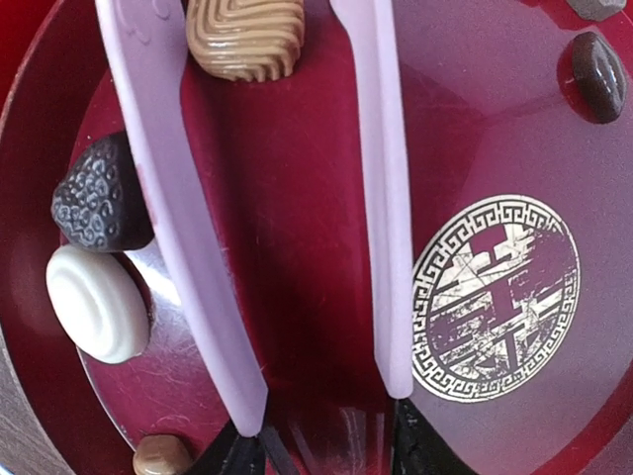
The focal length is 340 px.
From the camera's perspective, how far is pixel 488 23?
0.266ft

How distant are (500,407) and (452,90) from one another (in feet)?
0.359

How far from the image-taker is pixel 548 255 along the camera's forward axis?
0.092m

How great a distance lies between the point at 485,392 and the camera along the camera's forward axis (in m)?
0.098

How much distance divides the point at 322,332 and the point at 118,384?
0.072m

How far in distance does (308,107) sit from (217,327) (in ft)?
0.189

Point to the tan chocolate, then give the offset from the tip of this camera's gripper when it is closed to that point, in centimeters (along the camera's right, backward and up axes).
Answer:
[244, 38], offset (-1.9, 2.6, 10.0)

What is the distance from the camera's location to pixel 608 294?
9.8cm

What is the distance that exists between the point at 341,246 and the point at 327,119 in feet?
0.110

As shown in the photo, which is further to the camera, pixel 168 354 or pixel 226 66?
pixel 168 354

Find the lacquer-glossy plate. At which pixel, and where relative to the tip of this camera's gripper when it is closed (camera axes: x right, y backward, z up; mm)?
[475,119], offset (42, 7, 88)

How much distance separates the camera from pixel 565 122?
0.285ft

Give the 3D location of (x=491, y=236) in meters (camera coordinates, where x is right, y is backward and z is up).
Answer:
(0.050, -0.090, 0.000)

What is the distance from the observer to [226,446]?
2.57 inches

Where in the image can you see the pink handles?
(380, 198)

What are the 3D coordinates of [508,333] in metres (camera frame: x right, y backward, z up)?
(0.061, -0.095, -0.032)

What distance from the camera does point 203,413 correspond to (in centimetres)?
9.4

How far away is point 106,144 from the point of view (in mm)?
66
